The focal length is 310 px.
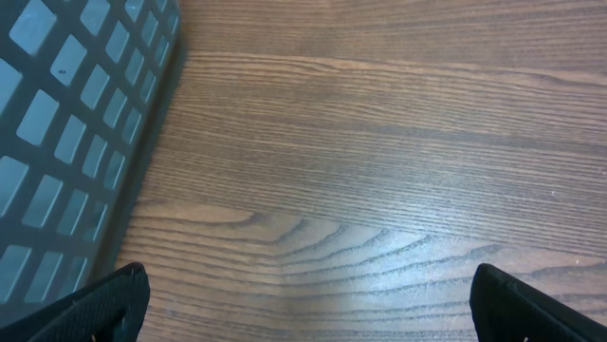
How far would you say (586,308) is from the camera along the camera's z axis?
200 millimetres

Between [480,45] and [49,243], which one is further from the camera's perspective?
[480,45]

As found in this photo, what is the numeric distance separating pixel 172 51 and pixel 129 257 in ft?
0.581

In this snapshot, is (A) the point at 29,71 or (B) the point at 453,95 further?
(B) the point at 453,95

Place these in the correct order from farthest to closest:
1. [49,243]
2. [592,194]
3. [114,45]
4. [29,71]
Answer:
[592,194], [114,45], [49,243], [29,71]

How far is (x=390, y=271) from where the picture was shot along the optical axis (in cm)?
22.0

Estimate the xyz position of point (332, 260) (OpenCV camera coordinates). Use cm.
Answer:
(2.0, 6.5, 22.6)

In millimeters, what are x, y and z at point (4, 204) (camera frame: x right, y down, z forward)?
(-130, 14, 131)

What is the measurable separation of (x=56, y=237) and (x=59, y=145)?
0.049m

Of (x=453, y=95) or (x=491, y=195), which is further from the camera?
(x=453, y=95)

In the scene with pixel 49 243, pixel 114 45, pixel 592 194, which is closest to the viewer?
pixel 49 243

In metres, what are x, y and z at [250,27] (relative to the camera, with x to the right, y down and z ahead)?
(-0.058, -0.154, 0.326)

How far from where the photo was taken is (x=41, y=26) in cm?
13.9

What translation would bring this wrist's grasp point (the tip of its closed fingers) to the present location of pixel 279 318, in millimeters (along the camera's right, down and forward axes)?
(-17, 69, 120)

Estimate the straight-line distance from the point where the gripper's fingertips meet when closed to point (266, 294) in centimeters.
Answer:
14.0

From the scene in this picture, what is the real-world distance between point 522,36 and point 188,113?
0.324 meters

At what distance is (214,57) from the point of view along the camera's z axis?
313 mm

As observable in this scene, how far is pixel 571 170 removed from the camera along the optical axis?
236mm

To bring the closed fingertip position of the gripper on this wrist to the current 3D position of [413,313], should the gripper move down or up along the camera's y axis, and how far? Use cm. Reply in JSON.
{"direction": "down", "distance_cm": 6.3}

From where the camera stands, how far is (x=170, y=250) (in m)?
0.240

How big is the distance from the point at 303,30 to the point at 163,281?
26.5cm

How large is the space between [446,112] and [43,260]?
294mm

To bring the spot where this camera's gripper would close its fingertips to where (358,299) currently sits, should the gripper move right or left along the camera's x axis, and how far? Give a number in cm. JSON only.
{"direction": "right", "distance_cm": 3.8}

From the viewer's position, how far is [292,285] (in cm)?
22.2

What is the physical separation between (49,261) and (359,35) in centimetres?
30.1

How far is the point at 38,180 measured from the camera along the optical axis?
0.146m

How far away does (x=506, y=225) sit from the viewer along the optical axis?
0.737 ft
